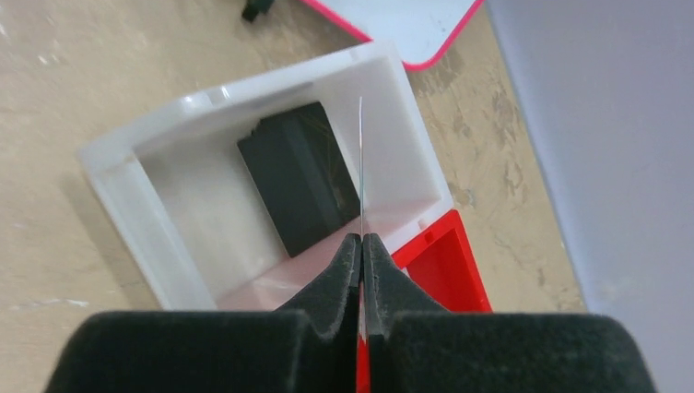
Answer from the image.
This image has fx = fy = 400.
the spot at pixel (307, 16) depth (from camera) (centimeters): 31
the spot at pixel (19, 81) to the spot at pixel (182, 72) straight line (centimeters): 8
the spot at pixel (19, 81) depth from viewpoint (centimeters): 21
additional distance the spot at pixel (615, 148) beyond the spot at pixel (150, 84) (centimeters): 20
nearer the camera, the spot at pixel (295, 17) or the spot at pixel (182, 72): spot at pixel (182, 72)
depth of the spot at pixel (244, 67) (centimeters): 28
